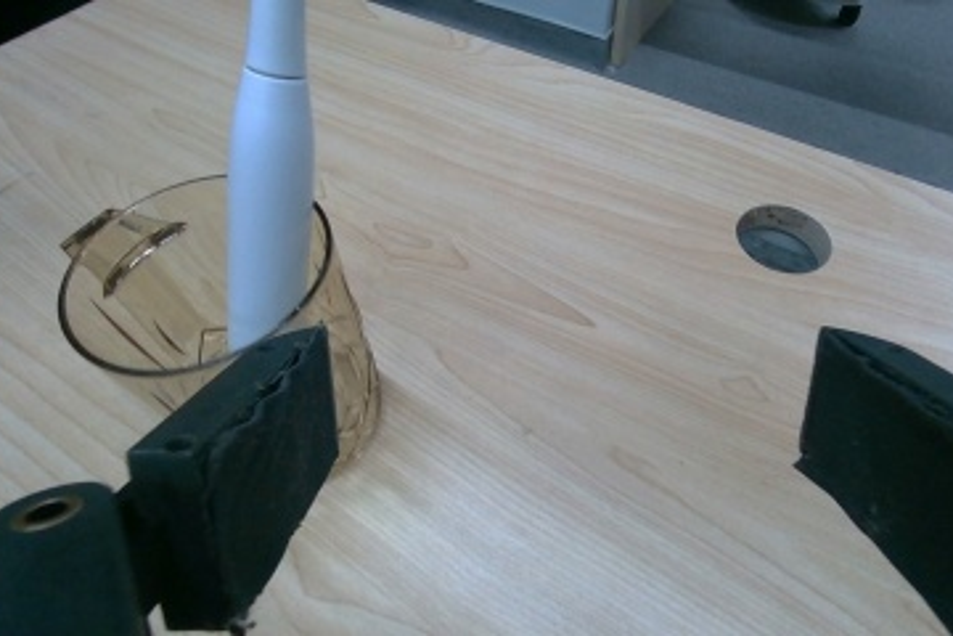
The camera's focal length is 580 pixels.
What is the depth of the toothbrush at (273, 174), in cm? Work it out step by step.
Actual size ≈ 2.3 cm
Endpoints: (228, 174), (313, 174)
Size in pixels = 313 - 228 = 85 px
Distance = focal length * actual size / size in pixels = 580 * 2.3 / 85 = 15.7 cm
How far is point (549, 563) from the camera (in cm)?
21.5
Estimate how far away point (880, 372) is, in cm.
7.9
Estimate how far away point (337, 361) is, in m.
0.19
